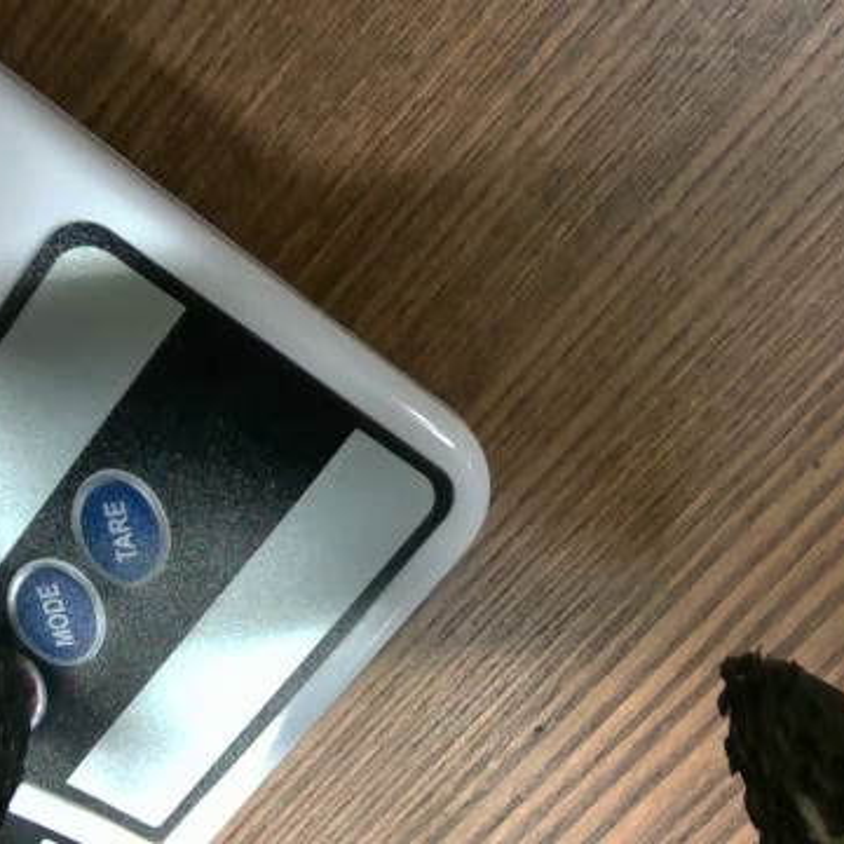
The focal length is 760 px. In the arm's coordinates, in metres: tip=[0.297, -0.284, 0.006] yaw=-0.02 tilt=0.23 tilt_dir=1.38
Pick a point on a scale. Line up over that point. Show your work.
Scale: pixel (24, 434)
Spot straight below the gripper: (385, 663)
Gap right in the picture ≈ -0.041 m
Gap up in the picture ≈ 0.033 m
Picture right, in the arm's axes = (cos(yaw), sin(yaw)) = (cos(-0.02), sin(-0.02)) = (1.000, -0.020)
Picture up, in the arm's axes = (-sin(yaw), cos(yaw)) = (0.020, 1.000)
Move = gap right × picture right + gap up × picture up = -0.041 × (1.000, -0.020) + 0.033 × (0.020, 1.000) = (-0.040, 0.034) m
New position = tip + move = (0.297, -0.284) + (-0.040, 0.034) = (0.257, -0.250) m
Length of the move = √((-0.040)² + 0.034²) = 0.052 m
Lined up to begin with (within 0.02 m)? 0.052 ≥ 0.02, so no
